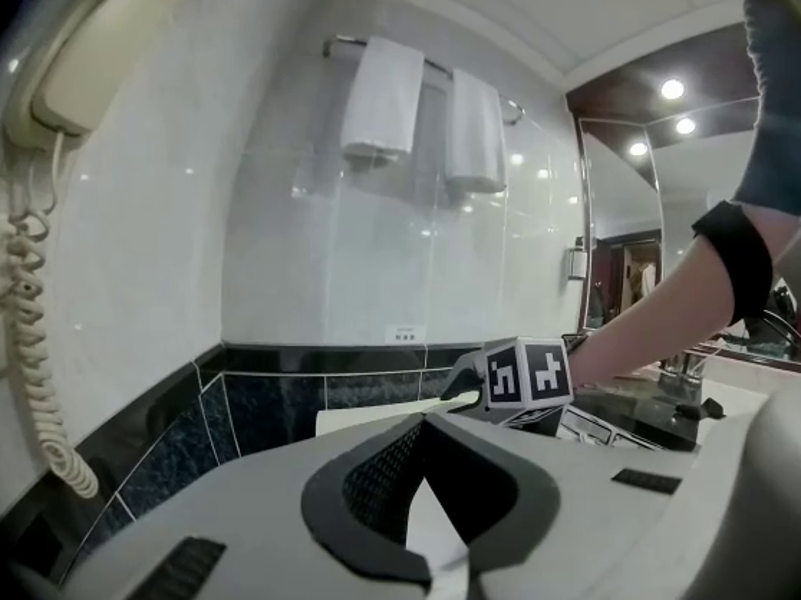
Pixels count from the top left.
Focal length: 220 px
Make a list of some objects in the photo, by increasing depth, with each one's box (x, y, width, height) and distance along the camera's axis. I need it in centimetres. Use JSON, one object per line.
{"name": "white towel", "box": [446, 69, 61, 123], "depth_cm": 42.4}
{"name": "wall-mounted soap dispenser", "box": [566, 237, 23, 44], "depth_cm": 68.6}

